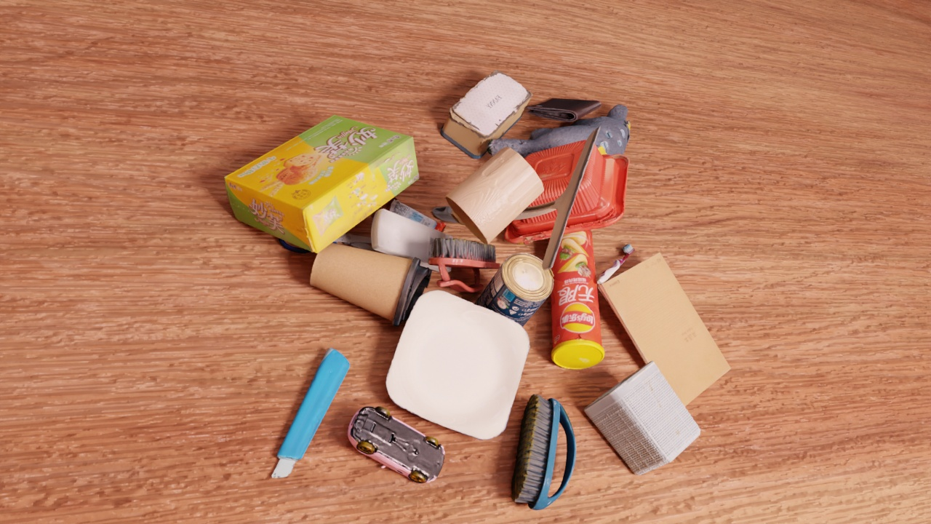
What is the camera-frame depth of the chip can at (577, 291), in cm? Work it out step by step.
Opposite edges: (566, 234), (579, 368)
Real size parallel to the image plane ~ 19.6 cm
Apparent size = sqrt((579 - 566)**2 + (368 - 234)**2) = 135 px
Focal length ~ 670 px
Depth = focal length * real size / apparent size = 670 * 19.6 / 135 = 97.3 cm
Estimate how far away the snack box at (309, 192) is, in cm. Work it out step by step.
Opposite edges: (250, 225), (410, 136)
Real size parallel to the image plane ~ 24.6 cm
Apparent size = sqrt((410 - 250)**2 + (225 - 136)**2) = 183 px
Depth = focal length * real size / apparent size = 670 * 24.6 / 183 = 90.1 cm
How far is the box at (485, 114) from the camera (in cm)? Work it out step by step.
Opposite edges: (453, 144), (516, 81)
Real size parallel to the image plane ~ 15.2 cm
Apparent size = sqrt((516 - 453)**2 + (144 - 81)**2) = 89 px
Depth = focal length * real size / apparent size = 670 * 15.2 / 89 = 114.4 cm
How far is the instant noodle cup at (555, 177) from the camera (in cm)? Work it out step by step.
Opposite edges: (504, 230), (625, 205)
Real size parallel to the image plane ~ 18.5 cm
Apparent size = sqrt((625 - 504)**2 + (230 - 205)**2) = 124 px
Depth = focal length * real size / apparent size = 670 * 18.5 / 124 = 100.0 cm
